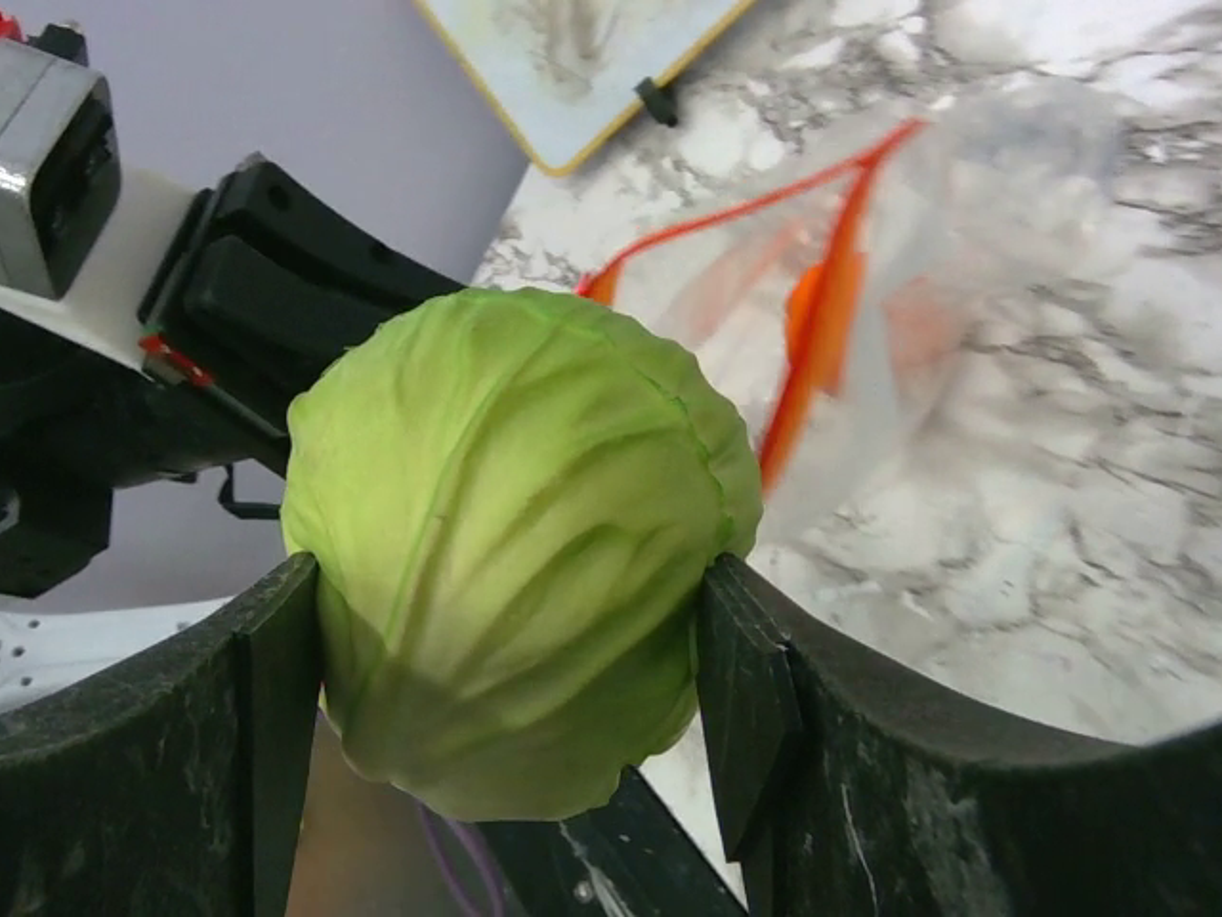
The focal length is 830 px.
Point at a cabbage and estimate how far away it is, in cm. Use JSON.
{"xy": [510, 574], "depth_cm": 12.1}
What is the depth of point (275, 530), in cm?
80.6
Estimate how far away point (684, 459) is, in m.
0.130
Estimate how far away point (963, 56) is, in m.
0.430
